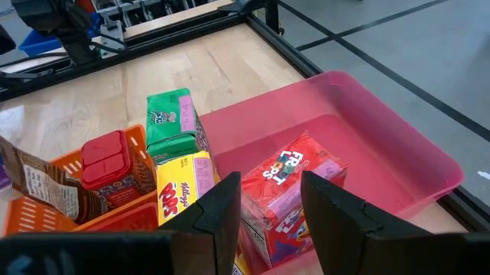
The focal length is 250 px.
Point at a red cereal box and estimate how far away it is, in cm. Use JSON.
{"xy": [294, 179], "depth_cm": 15.4}
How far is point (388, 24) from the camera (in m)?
2.03
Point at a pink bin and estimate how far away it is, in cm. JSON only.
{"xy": [397, 145], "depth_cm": 26.7}
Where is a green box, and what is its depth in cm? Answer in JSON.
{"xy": [172, 121], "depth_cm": 21.1}
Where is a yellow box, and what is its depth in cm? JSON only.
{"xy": [184, 190], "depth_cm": 15.6}
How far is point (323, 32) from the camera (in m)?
2.08
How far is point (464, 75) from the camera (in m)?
1.50
